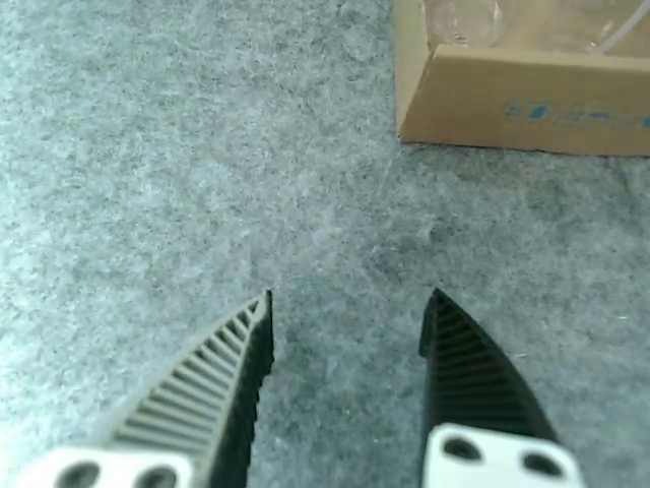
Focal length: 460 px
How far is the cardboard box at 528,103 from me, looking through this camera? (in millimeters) 179 millimeters
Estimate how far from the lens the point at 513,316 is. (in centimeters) 18.0 centimeters
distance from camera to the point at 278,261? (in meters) 0.185 meters
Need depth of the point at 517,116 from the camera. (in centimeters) 18.8 centimeters
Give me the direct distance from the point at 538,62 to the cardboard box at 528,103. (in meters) 0.023 meters
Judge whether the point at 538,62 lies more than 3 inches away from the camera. Yes
